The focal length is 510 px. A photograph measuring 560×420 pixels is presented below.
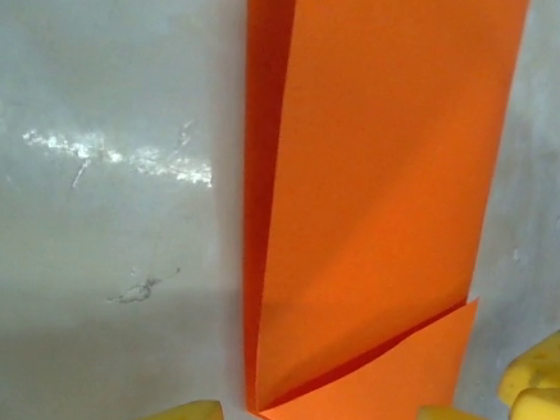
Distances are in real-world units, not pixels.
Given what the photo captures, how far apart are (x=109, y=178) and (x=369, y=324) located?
79mm

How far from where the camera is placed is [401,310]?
0.141 metres

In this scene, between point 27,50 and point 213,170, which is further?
point 213,170

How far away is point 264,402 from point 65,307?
51 millimetres

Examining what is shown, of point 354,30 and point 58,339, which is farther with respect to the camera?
point 354,30

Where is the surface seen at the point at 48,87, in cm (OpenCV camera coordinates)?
(-3.3, -1.7, 7.6)

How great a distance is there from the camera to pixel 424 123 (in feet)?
0.419

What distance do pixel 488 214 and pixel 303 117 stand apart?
113 millimetres

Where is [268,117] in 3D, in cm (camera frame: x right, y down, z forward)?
(-0.2, -1.8, 9.9)

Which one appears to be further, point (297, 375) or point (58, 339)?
point (297, 375)

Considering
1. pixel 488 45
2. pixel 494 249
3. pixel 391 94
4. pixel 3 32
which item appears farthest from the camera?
pixel 494 249

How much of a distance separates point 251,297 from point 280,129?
0.035 m

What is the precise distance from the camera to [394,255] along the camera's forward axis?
0.433ft

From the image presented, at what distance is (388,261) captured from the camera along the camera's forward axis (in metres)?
0.132

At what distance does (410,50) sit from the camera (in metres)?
0.118

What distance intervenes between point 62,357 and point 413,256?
92mm

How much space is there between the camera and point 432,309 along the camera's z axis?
0.154 m

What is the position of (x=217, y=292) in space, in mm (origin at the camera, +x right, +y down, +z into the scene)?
(-13, 17, 104)

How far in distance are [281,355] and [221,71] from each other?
6.2cm

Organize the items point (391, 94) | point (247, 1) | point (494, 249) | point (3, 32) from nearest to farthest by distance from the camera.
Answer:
point (3, 32) → point (247, 1) → point (391, 94) → point (494, 249)

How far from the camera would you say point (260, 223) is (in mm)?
103

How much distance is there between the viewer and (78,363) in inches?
3.41

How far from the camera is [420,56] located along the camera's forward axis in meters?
0.121
